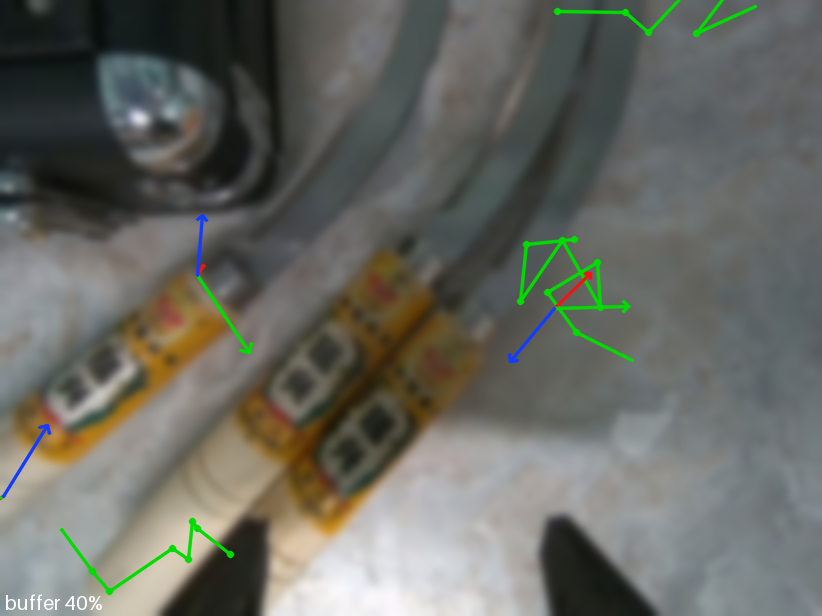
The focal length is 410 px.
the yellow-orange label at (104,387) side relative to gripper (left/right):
left
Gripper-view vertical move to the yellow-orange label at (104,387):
up
